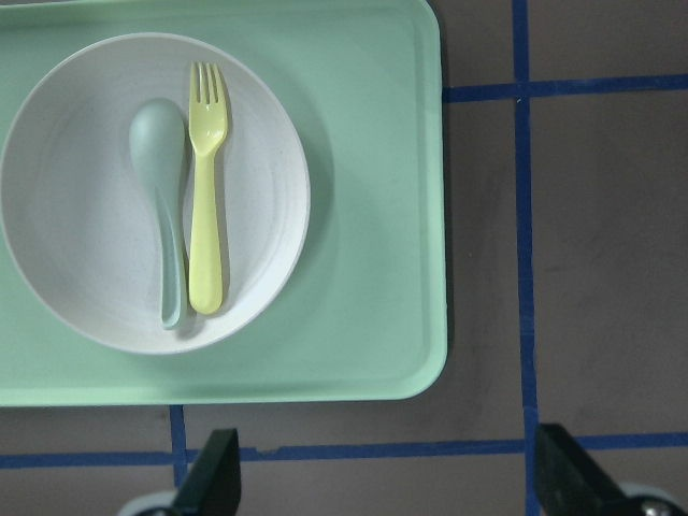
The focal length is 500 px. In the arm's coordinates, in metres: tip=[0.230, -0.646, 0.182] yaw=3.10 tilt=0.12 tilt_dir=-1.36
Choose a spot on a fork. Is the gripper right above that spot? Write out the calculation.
Fork: at (209, 106)
Where the gripper would land: (374, 346)
Gap right in the picture ≈ -0.104 m
Gap up in the picture ≈ 0.161 m
Picture right, in the arm's axes = (cos(yaw), sin(yaw)) = (cos(3.10), sin(3.10)) = (-0.999, 0.042)
Picture up, in the arm's axes = (-sin(yaw), cos(yaw)) = (-0.042, -0.999)
Move = gap right * picture right + gap up * picture up = -0.104 * (-0.999, 0.042) + 0.161 * (-0.042, -0.999) = (0.097, -0.165) m
Goal = tip + move = (0.230, -0.646) + (0.097, -0.165) = (0.327, -0.811) m
Length of the move = sqrt(0.097^2 + (-0.165)^2) = 0.191 m
Lined up (within 0.02 m)? 0.191 >= 0.02, so no
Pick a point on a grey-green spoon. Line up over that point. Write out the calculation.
Grey-green spoon: at (156, 131)
Where the gripper would land: (374, 346)
Gap right in the picture ≈ -0.136 m
Gap up in the picture ≈ 0.143 m
Picture right, in the arm's axes = (cos(yaw), sin(yaw)) = (cos(3.10), sin(3.10)) = (-0.999, 0.042)
Picture up, in the arm's axes = (-sin(yaw), cos(yaw)) = (-0.042, -0.999)
Move = gap right * picture right + gap up * picture up = -0.136 * (-0.999, 0.042) + 0.143 * (-0.042, -0.999) = (0.130, -0.149) m
Goal = tip + move = (0.230, -0.646) + (0.130, -0.149) = (0.360, -0.795) m
Length of the move = sqrt(0.130^2 + (-0.149)^2) = 0.198 m
Lined up already (within 0.02 m)? 0.198 >= 0.02, so no
